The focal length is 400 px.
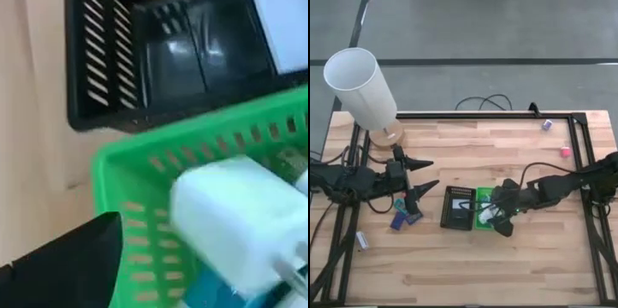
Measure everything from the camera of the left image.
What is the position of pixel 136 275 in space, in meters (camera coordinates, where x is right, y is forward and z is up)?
(-0.006, 0.153, -0.045)

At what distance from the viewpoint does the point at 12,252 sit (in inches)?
8.94

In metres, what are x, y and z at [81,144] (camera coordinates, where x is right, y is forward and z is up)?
(-0.039, 0.233, 0.005)

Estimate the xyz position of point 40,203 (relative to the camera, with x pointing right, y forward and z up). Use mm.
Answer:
(-60, 231, -27)

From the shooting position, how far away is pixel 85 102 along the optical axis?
178 millimetres

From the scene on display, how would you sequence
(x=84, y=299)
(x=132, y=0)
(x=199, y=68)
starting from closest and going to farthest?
(x=84, y=299)
(x=199, y=68)
(x=132, y=0)

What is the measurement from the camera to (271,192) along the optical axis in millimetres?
146

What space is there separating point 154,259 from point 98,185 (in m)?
0.04

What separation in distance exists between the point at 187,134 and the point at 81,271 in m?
0.08

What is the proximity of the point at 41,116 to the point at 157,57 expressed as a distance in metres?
0.08

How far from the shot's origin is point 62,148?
0.777 ft

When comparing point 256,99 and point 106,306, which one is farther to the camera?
point 256,99

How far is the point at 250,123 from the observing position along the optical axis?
0.480 feet

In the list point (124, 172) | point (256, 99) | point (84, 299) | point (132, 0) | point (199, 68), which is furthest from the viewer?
point (132, 0)

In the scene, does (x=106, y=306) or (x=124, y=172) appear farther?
(x=124, y=172)

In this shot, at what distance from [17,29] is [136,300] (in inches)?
7.99

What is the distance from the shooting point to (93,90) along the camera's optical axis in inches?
7.26

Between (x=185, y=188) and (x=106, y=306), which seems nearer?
(x=106, y=306)

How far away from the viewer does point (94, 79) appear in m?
0.19

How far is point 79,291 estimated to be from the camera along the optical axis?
84mm

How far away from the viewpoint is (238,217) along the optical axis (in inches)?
5.76

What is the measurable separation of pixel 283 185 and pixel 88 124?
81 mm

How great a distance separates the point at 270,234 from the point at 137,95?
0.11 metres
